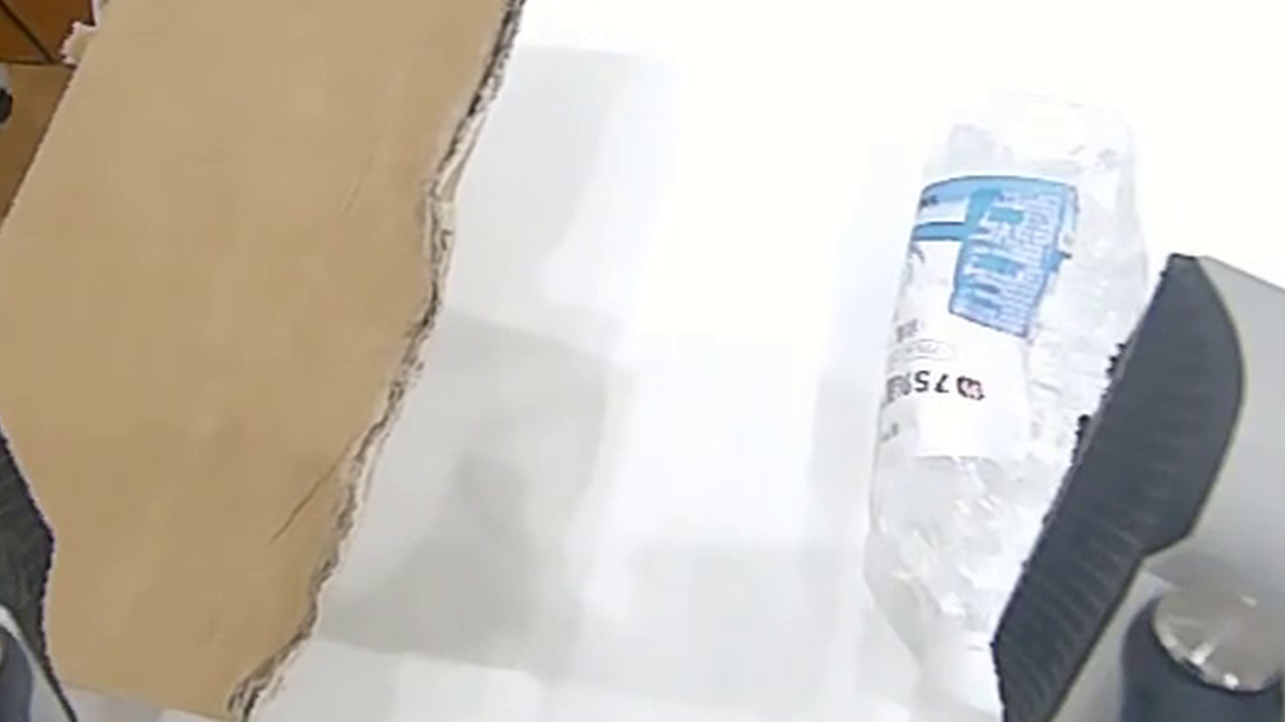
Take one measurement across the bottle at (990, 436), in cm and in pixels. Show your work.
Real size ~ 17.8 cm
Edges: (934, 689), (1064, 103)
Size in the image = sqrt((1064 - 934)**2 + (689 - 103)**2) = 600 px
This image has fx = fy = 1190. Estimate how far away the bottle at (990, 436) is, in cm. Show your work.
Depth = focal length * real size / size in the image = 1190 * 17.8 / 600 = 35.3 cm
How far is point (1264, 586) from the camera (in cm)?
8.1
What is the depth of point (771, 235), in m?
0.411
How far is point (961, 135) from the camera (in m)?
0.372
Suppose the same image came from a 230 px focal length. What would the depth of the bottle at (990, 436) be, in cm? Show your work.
Depth = focal length * real size / size in the image = 230 * 17.8 / 600 = 6.8 cm
